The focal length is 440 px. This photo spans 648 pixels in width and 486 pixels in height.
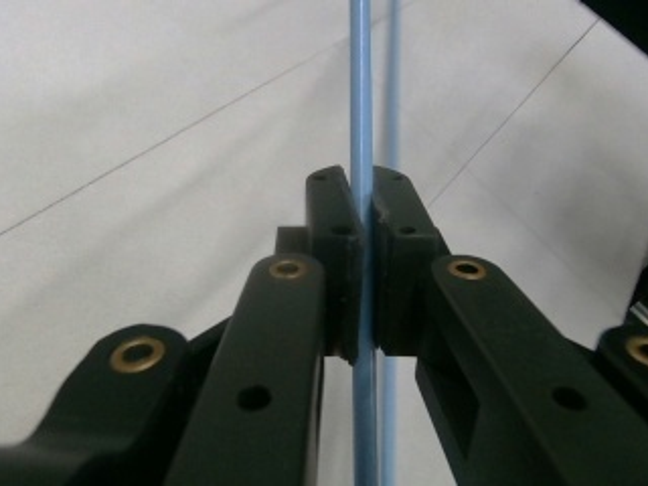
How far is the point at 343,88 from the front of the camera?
21.7cm

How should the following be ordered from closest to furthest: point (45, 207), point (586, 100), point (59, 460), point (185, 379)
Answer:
1. point (59, 460)
2. point (185, 379)
3. point (45, 207)
4. point (586, 100)

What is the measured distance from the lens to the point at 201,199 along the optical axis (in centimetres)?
16.4

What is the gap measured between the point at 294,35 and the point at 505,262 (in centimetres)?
15.2

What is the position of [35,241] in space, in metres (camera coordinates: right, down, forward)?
(-0.090, 0.000, 0.137)

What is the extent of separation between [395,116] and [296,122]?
5.5cm

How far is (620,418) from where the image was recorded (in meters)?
0.050

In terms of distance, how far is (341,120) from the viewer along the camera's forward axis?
8.16 inches

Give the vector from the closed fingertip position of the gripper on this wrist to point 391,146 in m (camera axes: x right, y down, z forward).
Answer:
(0.028, -0.042, 0.104)

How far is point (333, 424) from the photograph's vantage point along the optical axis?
0.144m

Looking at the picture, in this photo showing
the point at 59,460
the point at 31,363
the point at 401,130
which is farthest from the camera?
the point at 401,130

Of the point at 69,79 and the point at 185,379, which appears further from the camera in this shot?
the point at 69,79

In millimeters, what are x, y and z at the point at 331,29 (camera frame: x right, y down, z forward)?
(4, -114, 234)

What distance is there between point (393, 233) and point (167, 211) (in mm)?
99

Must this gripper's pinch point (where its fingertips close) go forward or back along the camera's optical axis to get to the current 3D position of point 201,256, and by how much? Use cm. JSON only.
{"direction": "forward", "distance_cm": 4.6}

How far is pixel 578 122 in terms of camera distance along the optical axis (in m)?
0.275

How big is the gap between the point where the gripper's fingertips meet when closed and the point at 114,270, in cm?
8.1

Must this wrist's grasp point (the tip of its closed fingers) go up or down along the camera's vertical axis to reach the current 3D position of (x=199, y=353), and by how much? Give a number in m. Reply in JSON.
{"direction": "down", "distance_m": 0.022}

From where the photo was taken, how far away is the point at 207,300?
148 millimetres

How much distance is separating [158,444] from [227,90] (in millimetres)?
167

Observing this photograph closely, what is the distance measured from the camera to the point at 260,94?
0.196 m

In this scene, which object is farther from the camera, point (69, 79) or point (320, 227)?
point (69, 79)

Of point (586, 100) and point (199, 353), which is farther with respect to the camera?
point (586, 100)

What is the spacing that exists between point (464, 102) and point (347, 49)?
0.072 metres

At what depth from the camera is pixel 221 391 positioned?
0.177ft

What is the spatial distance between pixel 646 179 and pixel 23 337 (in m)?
0.333

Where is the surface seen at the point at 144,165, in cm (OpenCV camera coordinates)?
(-6.6, -2.9, 16.2)
